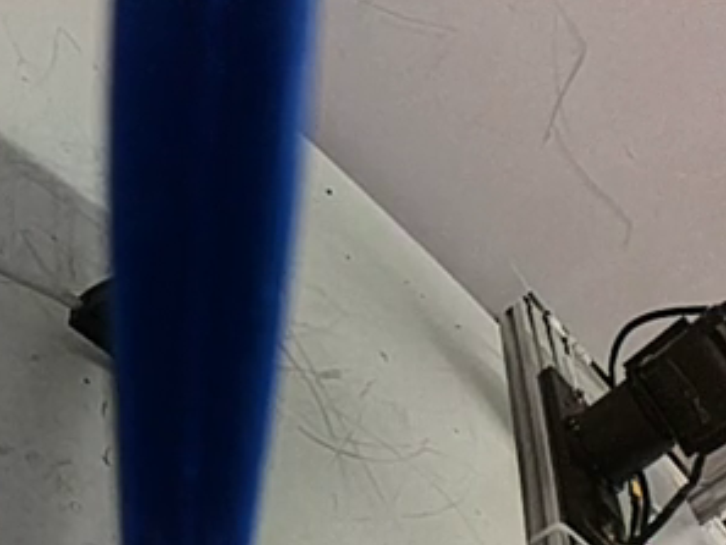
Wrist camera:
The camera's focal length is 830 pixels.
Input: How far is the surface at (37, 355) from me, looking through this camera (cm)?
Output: 27.0 cm.
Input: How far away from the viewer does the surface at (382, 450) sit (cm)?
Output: 41.0 cm.
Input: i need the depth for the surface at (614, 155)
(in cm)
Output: 70.4 cm.
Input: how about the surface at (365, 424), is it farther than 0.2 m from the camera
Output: Yes.
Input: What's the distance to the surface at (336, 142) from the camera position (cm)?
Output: 70.1 cm.
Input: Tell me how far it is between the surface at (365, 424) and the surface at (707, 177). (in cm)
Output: 45.3 cm.
